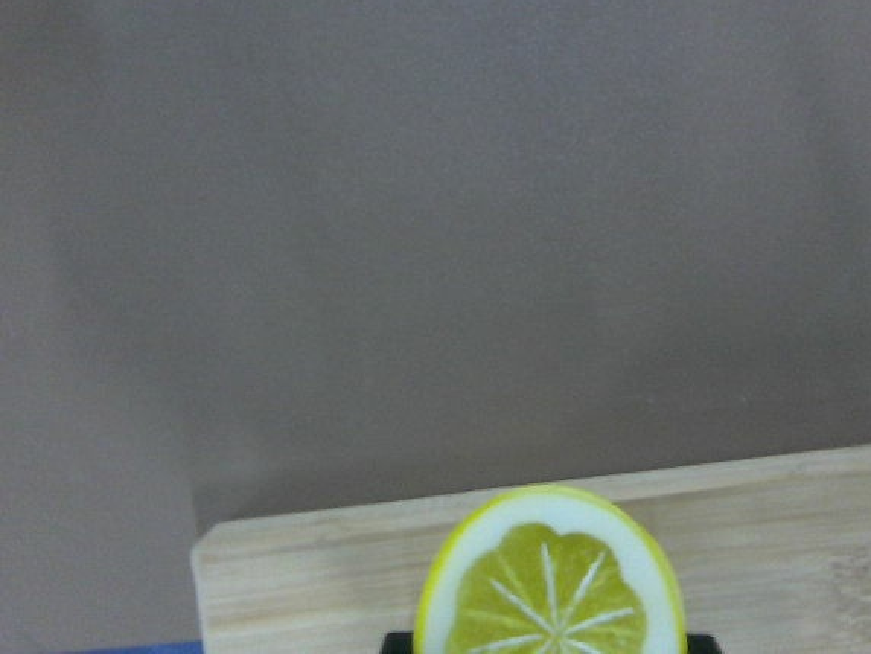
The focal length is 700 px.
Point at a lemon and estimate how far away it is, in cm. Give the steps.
Position in the image: (545, 570)
Edge pixels: (431, 569), (670, 569)
Span in pixels = 670 - 431 = 239 px
True span ≈ 4.3 cm
Distance from the camera = focal length · true span / span in pixels = 700 · 4.3 / 239 = 12.6 cm
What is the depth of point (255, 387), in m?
0.181
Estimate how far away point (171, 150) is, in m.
0.179
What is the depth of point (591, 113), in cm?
17.9
